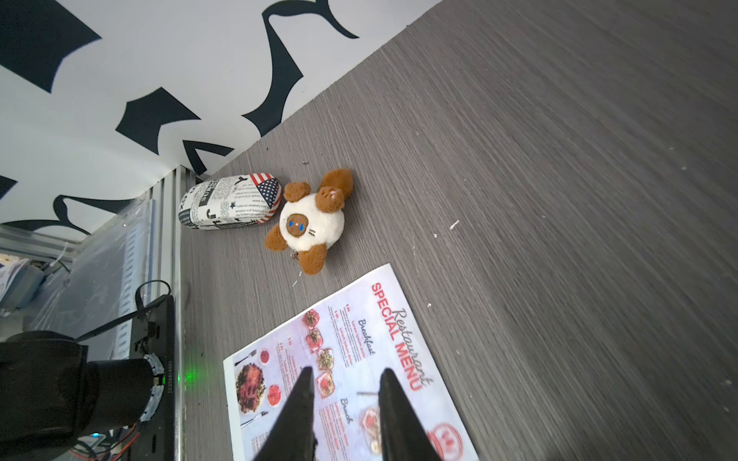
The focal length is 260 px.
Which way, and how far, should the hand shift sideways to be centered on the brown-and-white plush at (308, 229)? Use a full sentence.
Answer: In the left-right direction, the brown-and-white plush at (308, 229) is displaced from the claw by 45 millimetres left.
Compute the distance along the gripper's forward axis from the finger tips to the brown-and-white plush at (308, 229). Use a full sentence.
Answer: The forward offset of the brown-and-white plush at (308, 229) from the gripper's fingertips along the gripper's axis is 153 millimetres.
